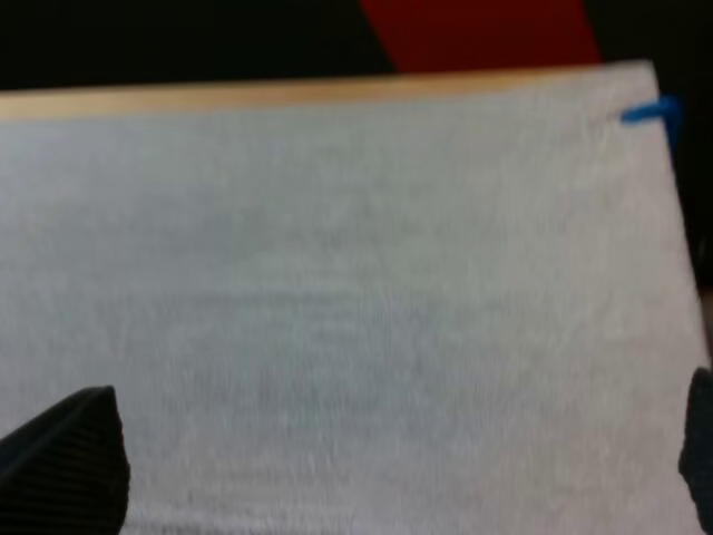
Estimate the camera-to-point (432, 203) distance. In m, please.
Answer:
Depth: 0.625 metres.
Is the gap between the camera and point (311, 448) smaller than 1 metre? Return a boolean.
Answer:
True
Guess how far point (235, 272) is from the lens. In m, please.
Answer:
The camera is 0.608 metres from point (235, 272).
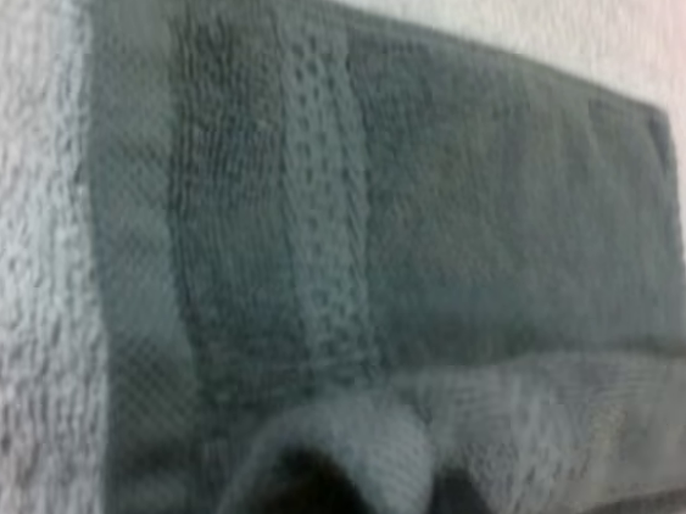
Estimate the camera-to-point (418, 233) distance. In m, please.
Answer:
Depth: 0.134 metres.
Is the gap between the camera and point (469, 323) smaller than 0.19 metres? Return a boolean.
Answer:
True
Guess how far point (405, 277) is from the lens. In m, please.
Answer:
The camera is 0.130 metres from point (405, 277).
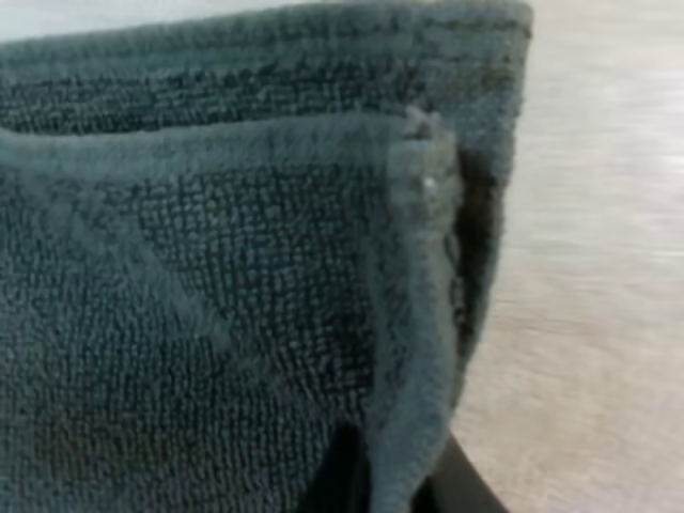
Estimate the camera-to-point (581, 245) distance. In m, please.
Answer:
Depth: 0.189 metres.
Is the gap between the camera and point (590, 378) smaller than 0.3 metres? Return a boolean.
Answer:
True
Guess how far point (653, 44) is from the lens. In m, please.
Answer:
The camera is 0.184 metres from point (653, 44).
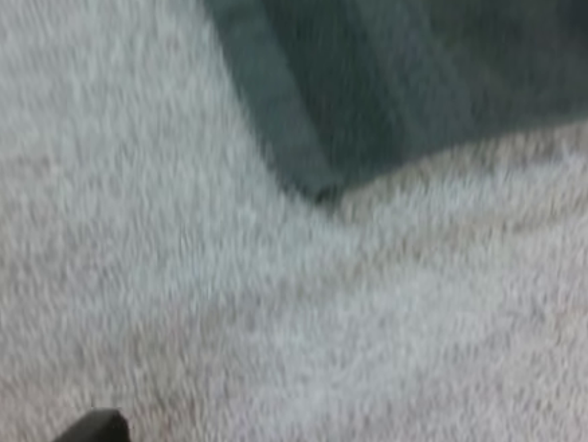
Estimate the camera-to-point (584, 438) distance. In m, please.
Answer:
Depth: 0.277 metres.
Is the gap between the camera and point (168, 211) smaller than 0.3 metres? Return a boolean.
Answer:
True
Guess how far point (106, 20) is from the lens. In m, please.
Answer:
The camera is 0.251 metres from point (106, 20).
